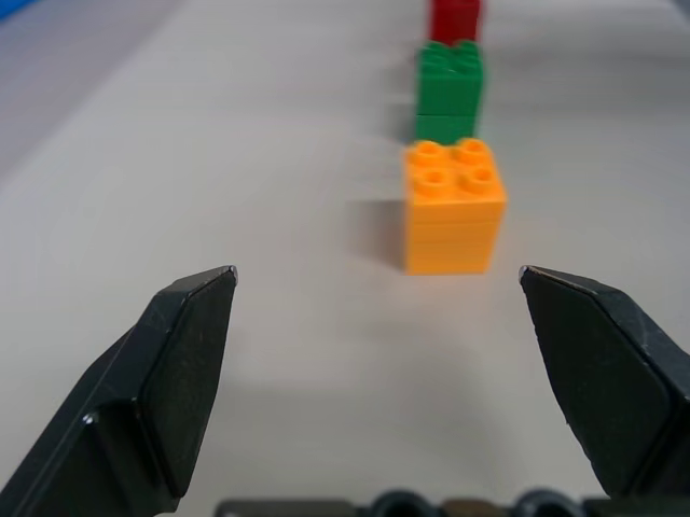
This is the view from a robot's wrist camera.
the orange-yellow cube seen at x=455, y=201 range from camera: 13.5 cm
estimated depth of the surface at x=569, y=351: 8.3 cm
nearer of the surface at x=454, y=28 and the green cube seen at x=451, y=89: The green cube seen at x=451, y=89
